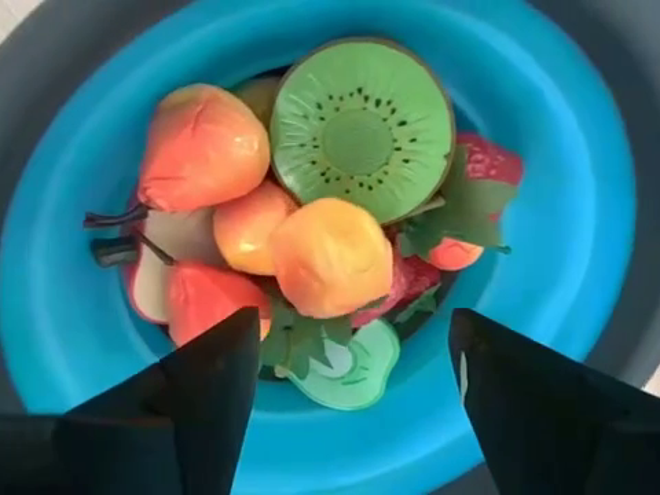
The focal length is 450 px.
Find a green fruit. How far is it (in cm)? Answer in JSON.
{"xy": [363, 116], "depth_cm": 10.8}
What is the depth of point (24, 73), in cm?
7.5
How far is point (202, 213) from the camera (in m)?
0.130
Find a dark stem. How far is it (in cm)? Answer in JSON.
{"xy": [98, 220], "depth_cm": 11.8}
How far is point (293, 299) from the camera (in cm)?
11.4
